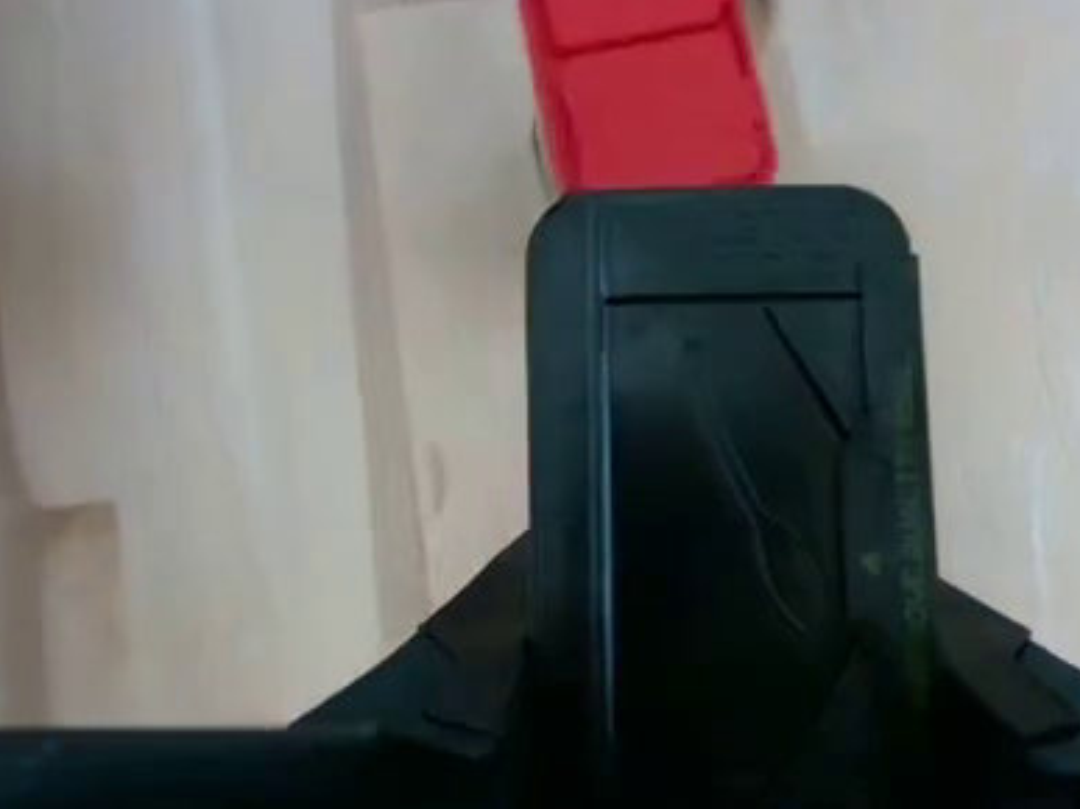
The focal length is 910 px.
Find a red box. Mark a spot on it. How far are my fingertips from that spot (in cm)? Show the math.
Where the fingertips would meet: at (668, 576), depth ~ 11.0 cm
Red box: at (648, 90), depth ~ 19.7 cm
Forward = object depth - fingertip depth = 19.7 - 11.0 = 8.7 cm
Right of the fingertips ~ 0.4 cm
Down from the fingertips ~ -9.0 cm
Straight-line distance = sqrt(forward**2 + right**2 + down**2) = sqrt(8.7**2 + 0.4**2 + (-9.0)**2) = 12.5 cm
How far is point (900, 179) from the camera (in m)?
0.28
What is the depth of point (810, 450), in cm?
7.4
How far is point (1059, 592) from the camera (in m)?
0.27
